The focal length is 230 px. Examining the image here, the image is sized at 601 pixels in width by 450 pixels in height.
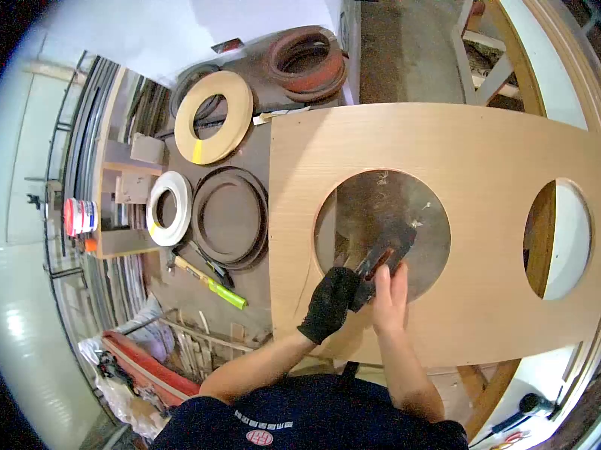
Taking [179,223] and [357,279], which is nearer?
[357,279]

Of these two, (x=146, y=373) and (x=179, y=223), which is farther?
(x=146, y=373)

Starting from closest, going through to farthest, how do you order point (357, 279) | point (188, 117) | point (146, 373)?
point (357, 279), point (188, 117), point (146, 373)

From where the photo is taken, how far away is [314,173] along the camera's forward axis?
19.55 inches

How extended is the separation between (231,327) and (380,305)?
150.9cm

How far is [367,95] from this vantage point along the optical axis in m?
1.16

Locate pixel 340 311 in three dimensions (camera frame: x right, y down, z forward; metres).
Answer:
(0.066, 0.148, 0.369)

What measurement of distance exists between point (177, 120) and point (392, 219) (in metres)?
1.09

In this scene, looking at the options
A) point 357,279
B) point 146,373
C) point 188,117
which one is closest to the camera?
point 357,279

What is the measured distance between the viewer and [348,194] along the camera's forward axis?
3.931 ft

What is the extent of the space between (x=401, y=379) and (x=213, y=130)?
0.76m

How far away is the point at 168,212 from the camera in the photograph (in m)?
0.67

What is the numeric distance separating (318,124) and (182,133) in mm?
421

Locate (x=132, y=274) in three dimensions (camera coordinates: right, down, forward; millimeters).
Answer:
(-1648, 469, 1786)

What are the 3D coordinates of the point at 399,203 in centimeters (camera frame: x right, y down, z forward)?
(53.0, -11.8, 115.8)

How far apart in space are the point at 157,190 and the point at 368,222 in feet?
3.27

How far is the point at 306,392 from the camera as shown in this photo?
50.7 cm

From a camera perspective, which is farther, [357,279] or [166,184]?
[166,184]

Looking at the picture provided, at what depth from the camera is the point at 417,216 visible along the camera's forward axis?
3.743ft

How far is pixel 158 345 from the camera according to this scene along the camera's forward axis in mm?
1428

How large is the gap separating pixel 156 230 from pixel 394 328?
0.73 meters

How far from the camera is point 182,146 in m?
0.61

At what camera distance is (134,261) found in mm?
1774
